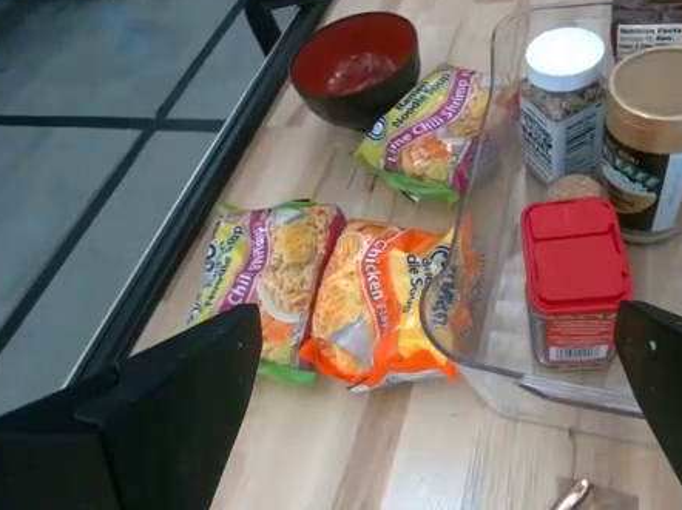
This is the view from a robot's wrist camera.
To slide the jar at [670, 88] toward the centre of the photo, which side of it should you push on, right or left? right
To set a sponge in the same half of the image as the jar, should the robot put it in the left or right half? right
